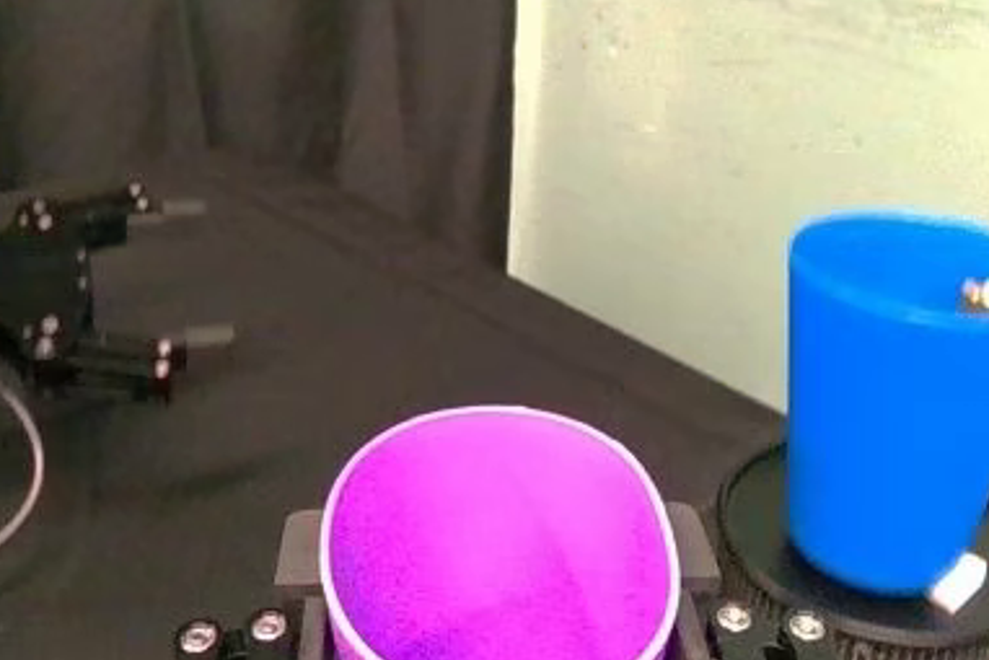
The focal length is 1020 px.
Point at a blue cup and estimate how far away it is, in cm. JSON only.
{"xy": [915, 384], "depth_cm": 22.2}
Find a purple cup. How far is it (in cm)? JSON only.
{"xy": [500, 570], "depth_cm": 16.9}
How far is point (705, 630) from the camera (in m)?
0.141
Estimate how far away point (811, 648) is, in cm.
13.3
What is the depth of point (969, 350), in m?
0.215
